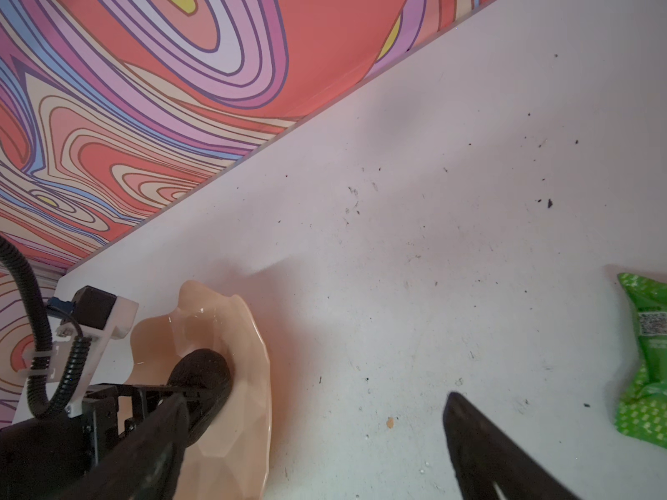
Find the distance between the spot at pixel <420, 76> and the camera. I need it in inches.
14.0
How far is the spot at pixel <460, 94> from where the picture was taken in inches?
12.6
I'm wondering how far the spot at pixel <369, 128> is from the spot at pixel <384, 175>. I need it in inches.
3.0
